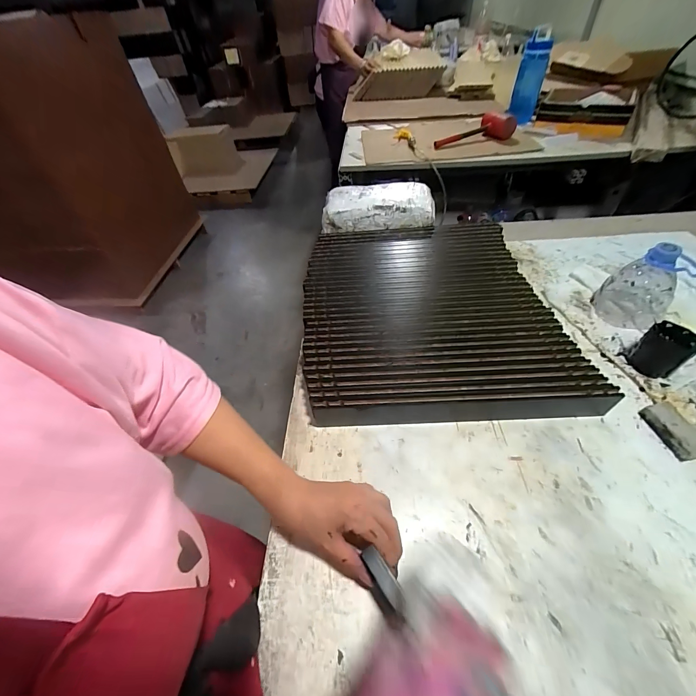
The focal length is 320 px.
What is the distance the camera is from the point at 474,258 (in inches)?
24.34

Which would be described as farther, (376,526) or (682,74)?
(682,74)

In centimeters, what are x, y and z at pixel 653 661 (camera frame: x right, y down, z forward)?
(27.2, 27.9, 28.4)

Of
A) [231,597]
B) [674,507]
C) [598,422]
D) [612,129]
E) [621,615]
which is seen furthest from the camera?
[612,129]

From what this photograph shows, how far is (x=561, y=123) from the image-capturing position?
126.7 centimetres

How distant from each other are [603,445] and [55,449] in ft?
1.790

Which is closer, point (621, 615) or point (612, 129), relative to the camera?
point (621, 615)

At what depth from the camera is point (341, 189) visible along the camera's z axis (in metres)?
0.754

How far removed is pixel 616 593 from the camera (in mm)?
316

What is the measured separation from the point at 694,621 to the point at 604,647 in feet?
0.305

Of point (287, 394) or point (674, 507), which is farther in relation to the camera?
point (287, 394)

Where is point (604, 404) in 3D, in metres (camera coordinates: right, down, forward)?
(0.333, 0.073, 0.414)

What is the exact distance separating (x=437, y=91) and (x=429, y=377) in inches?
81.81

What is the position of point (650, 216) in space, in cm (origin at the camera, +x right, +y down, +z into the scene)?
(74.5, -32.3, 78.3)

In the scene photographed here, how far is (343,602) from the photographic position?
323 millimetres

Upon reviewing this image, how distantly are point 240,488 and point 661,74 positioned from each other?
7.048 feet

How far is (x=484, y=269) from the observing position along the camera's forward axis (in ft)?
1.948

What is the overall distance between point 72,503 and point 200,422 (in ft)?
0.590

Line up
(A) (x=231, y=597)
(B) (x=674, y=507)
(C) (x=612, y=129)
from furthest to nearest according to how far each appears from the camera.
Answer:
(C) (x=612, y=129), (B) (x=674, y=507), (A) (x=231, y=597)

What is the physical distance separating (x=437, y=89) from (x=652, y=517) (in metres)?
2.216

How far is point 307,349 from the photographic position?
490mm

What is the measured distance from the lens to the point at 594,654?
289 millimetres

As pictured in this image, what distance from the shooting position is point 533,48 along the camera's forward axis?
1232mm
